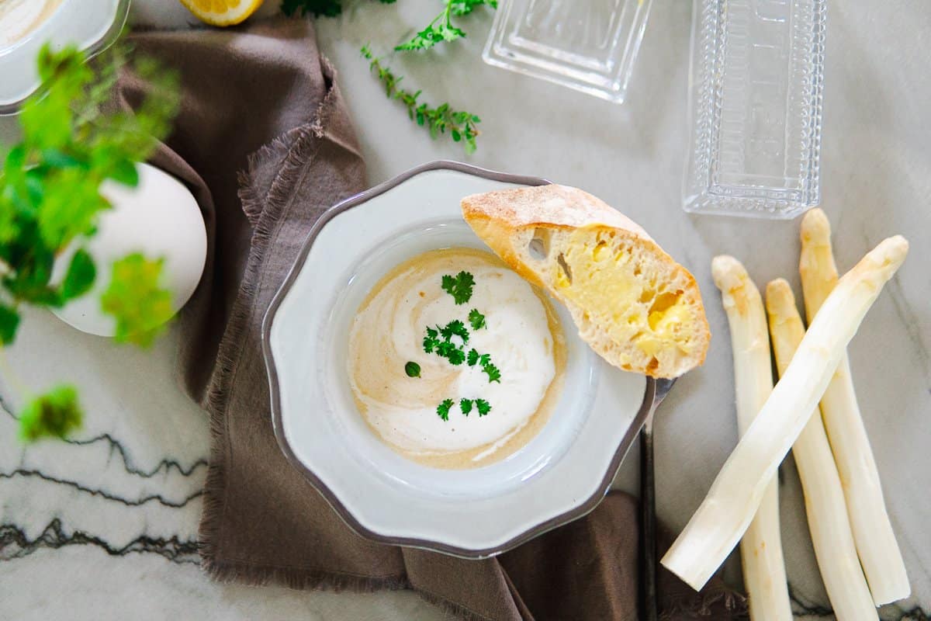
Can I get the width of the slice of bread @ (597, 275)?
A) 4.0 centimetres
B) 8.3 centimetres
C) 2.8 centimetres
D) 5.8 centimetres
D
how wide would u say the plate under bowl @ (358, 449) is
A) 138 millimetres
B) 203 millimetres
B
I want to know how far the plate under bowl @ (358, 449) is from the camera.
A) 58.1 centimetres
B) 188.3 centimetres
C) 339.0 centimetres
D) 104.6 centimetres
A
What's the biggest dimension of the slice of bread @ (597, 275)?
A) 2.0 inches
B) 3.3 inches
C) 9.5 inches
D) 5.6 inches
D
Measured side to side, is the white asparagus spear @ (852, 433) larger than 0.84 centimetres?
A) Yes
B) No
A
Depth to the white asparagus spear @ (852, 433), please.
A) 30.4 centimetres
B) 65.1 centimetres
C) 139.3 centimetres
B
